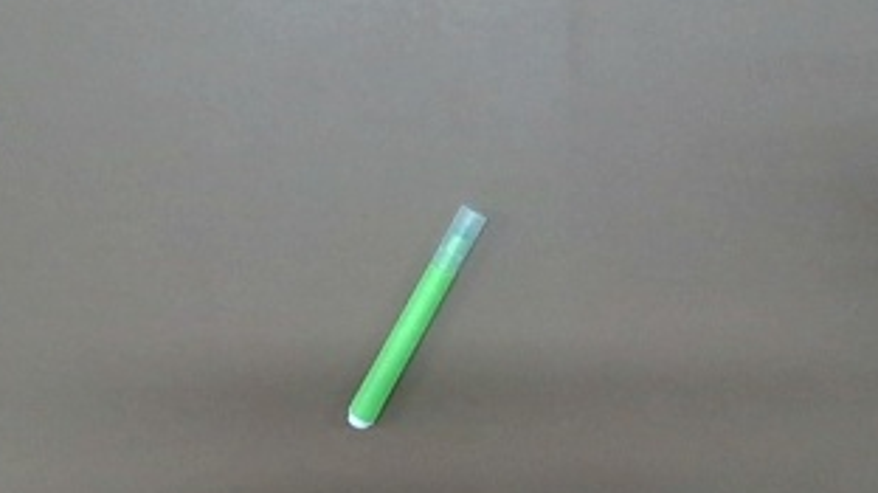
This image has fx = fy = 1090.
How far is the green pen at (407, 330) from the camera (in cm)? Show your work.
Real span: about 13.4 cm
Endpoints: (354, 427), (475, 211)
Span in the image = sqrt((475 - 354)^2 + (427 - 211)^2) = 248 px
Depth = focal length * real span / span in the image = 1090 * 13.4 / 248 = 58.9 cm
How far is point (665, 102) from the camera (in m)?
0.566
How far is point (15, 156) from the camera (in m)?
0.579
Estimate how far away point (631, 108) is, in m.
0.567
